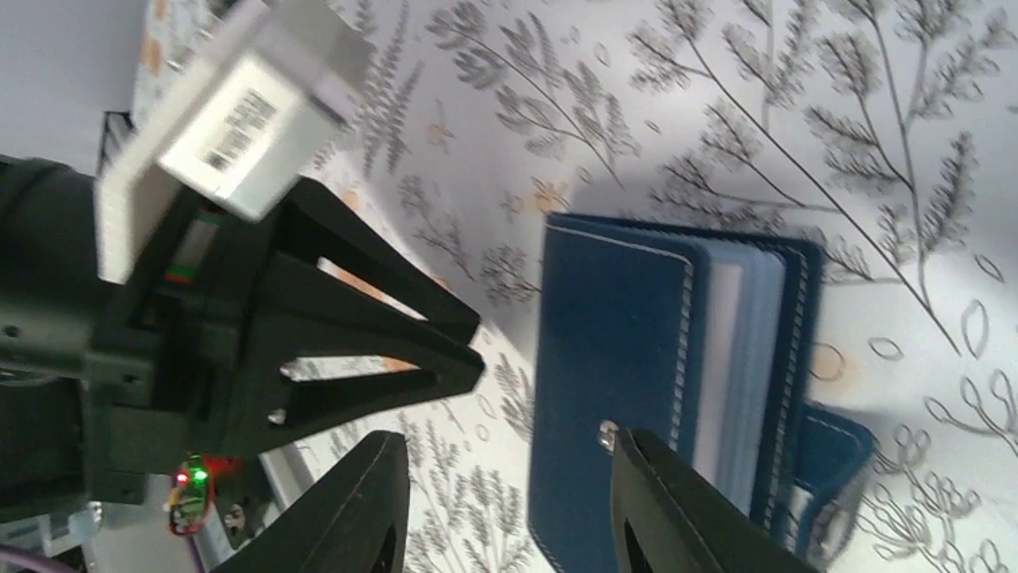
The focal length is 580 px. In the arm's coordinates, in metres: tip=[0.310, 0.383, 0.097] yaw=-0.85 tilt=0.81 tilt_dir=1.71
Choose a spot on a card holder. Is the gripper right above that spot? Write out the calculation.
Card holder: at (623, 270)
Going straight down, the gripper lands at: (657, 398)
Gap right in the picture ≈ -0.010 m
Gap up in the picture ≈ 0.028 m
Picture right, in the arm's axes = (cos(yaw), sin(yaw)) = (cos(-0.85), sin(-0.85)) = (0.660, -0.751)
Picture up, in the arm's axes = (-sin(yaw), cos(yaw)) = (0.751, 0.660)
Move = gap right * picture right + gap up * picture up = -0.010 * (0.660, -0.751) + 0.028 * (0.751, 0.660) = (0.014, 0.026) m
New position = tip + move = (0.310, 0.383) + (0.014, 0.026) = (0.324, 0.409) m
Length of the move = sqrt(0.014^2 + 0.026^2) = 0.030 m
Lined up (within 0.02 m)? 0.030 >= 0.02, so no
